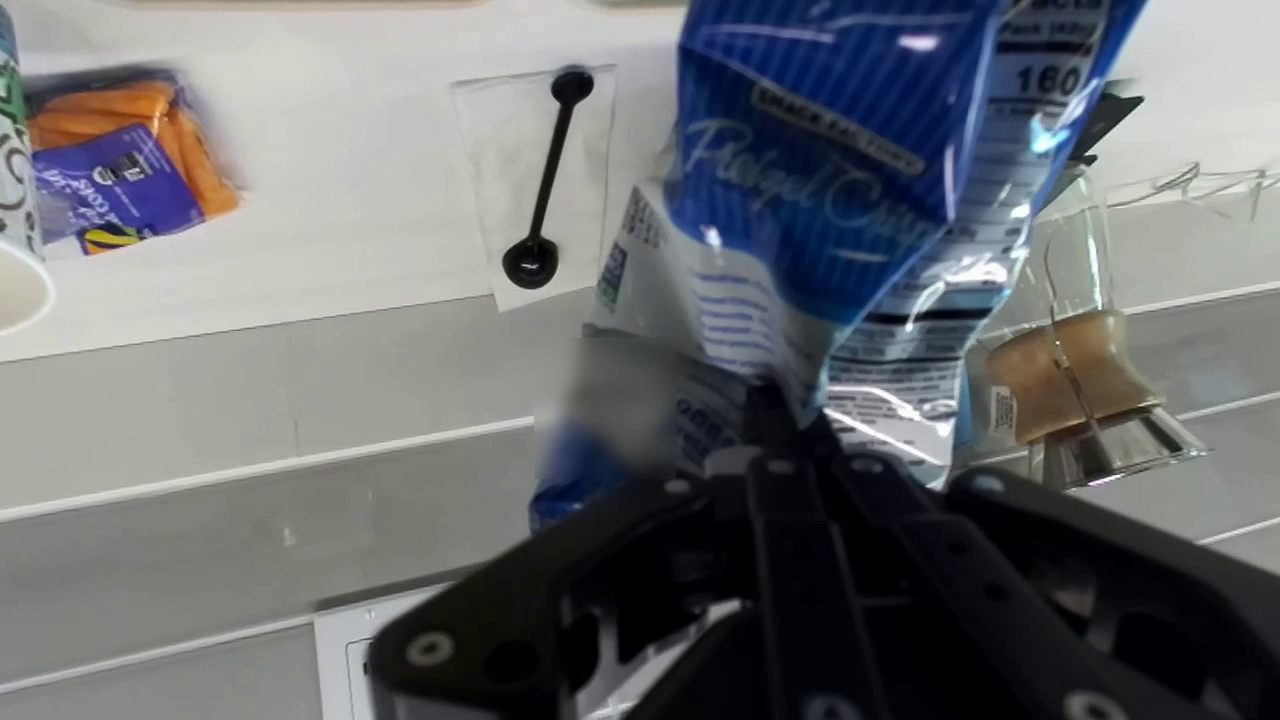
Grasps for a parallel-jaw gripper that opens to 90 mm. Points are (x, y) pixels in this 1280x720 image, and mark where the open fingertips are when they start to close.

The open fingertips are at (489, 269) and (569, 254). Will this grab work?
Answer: Yes

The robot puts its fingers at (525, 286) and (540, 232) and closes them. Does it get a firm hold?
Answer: No

